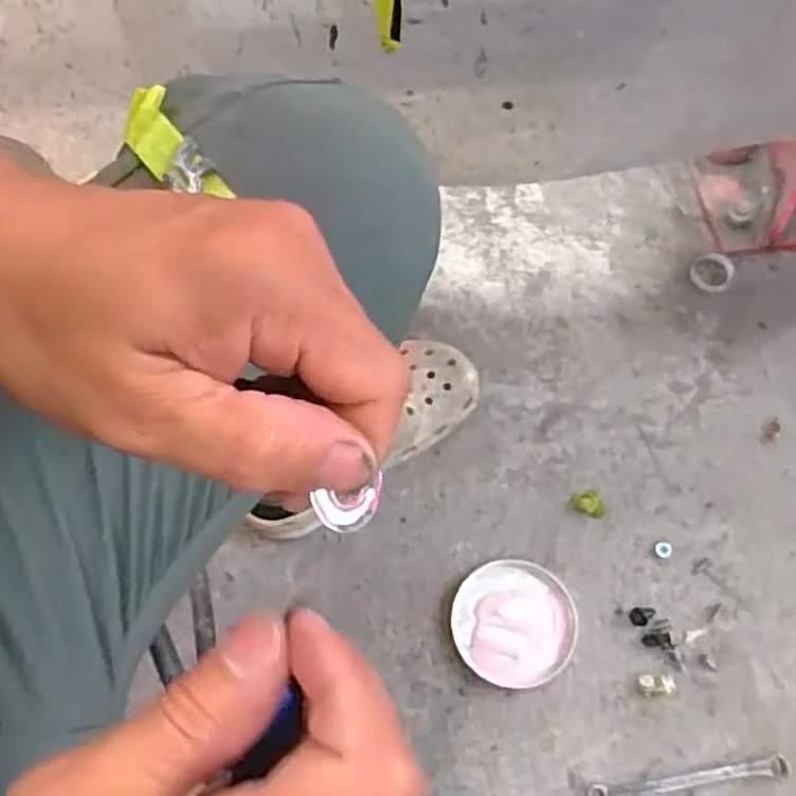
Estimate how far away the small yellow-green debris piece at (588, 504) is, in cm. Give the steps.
Edges: (570, 504), (604, 505)
Real size: about 3.2 cm
Apparent size = sqrt((604 - 570)^2 + (505 - 504)^2) = 34 px
Focal length: about 790 px
Depth = focal length * real size / apparent size = 790 * 3.2 / 34 = 74.4 cm
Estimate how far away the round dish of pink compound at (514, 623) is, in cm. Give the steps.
Edges: (513, 558), (513, 690)
Real size: about 11.6 cm
Apparent size = 690 - 558 = 132 px
Depth = focal length * real size / apparent size = 790 * 11.6 / 132 = 69.4 cm
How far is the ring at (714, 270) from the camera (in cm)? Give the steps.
Edges: (688, 272), (735, 272)
Real size: about 5.0 cm
Apparent size = 735 - 688 = 47 px
Depth = focal length * real size / apparent size = 790 * 5.0 / 47 = 84.0 cm
